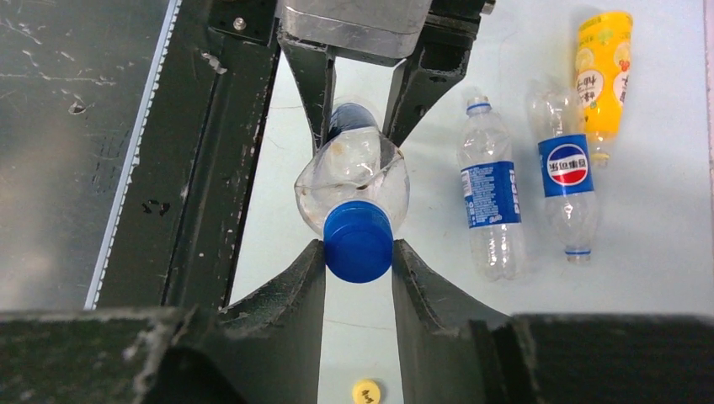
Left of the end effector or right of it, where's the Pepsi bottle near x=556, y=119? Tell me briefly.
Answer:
The answer is right.
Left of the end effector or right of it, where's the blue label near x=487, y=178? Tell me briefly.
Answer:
The answer is right.
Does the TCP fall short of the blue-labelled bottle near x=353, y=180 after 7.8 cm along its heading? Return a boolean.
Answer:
false
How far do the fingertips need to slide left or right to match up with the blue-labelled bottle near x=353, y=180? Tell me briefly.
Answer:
0.3 cm to the left, more or less.
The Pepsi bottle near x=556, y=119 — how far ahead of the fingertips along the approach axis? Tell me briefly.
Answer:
31.3 cm from the fingertips.
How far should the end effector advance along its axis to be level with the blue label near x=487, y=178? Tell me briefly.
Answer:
Still 21.6 cm.
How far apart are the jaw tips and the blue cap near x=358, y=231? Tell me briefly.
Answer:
That's about 1.5 cm.
